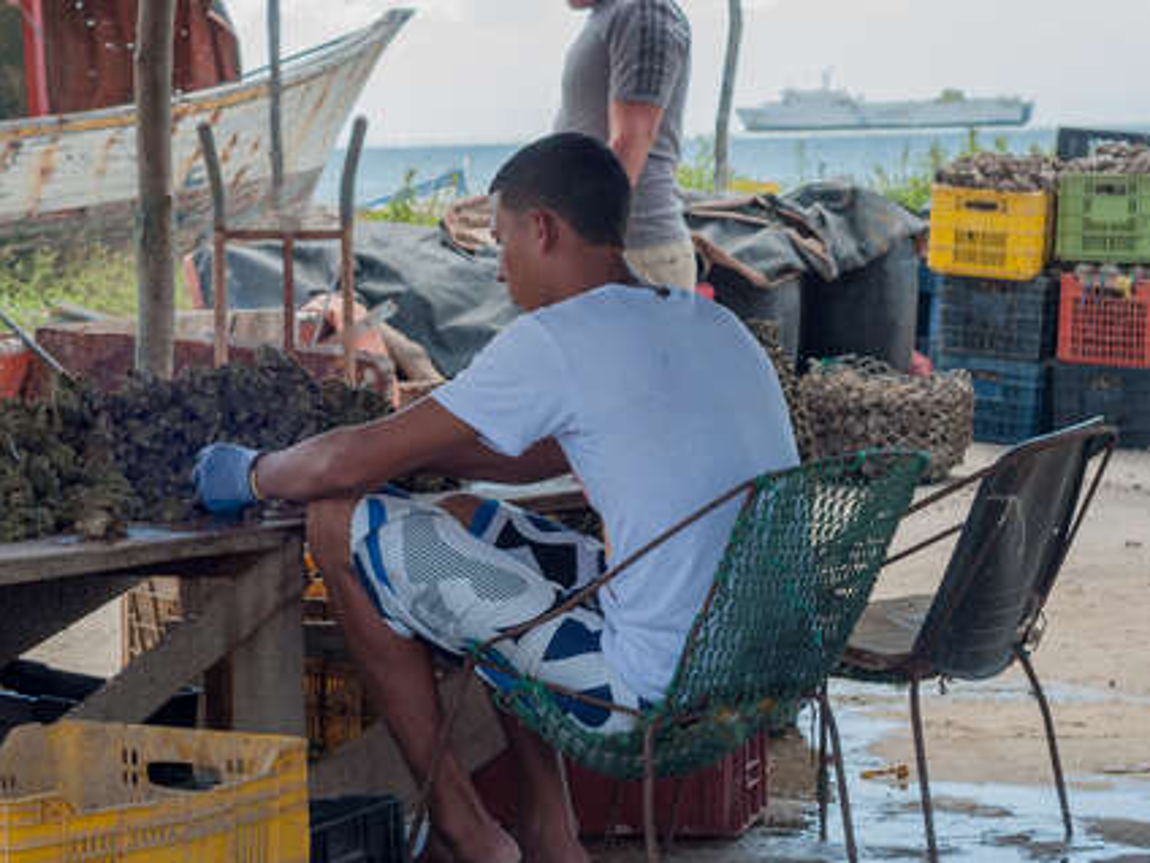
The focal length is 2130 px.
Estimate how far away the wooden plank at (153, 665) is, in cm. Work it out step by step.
Edge pixels: (227, 581), (103, 721)
Physical size ≈ 35.8 cm
Apparent size = √((227 − 103)² + (721 − 581)²) = 187 px
Distance = focal length × physical size ÷ apparent size = 2130 × 35.8 ÷ 187 = 407.8 cm
